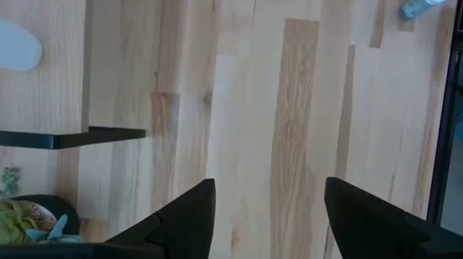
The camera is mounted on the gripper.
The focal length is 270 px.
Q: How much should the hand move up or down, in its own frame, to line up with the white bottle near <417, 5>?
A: 10.4 cm up
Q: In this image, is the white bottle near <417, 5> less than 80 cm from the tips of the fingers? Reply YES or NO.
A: YES
